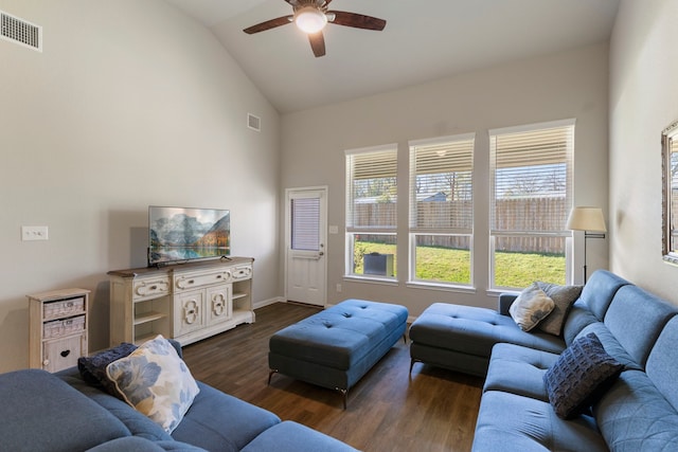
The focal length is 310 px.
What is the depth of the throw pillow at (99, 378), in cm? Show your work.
Opposite edges: (129, 342), (115, 397)
Real size ≈ 24.2 cm
Apparent size = √((129 − 115)² + (397 − 342)²) = 57 px
Depth = focal length × real size ÷ apparent size = 310 × 24.2 ÷ 57 = 131.6 cm
